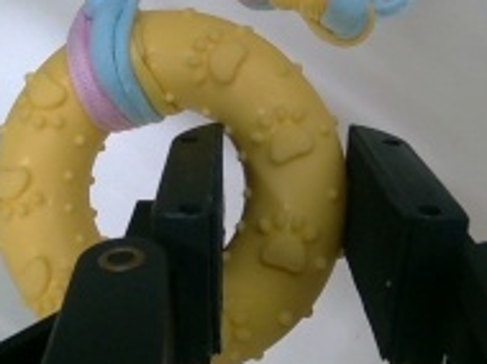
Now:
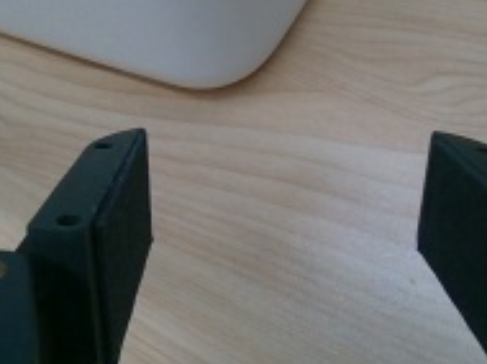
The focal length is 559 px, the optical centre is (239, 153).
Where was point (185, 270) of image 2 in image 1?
out of view
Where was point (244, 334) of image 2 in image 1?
out of view
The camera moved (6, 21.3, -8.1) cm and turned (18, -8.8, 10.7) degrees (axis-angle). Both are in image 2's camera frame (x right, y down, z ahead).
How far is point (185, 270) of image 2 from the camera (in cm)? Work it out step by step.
Same point in image 1: out of view, so can't triangulate
Estimated depth ≈ 19.6 cm
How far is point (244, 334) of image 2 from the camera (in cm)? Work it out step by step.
Same point in image 1: out of view, so can't triangulate
Estimated depth ≈ 18.1 cm
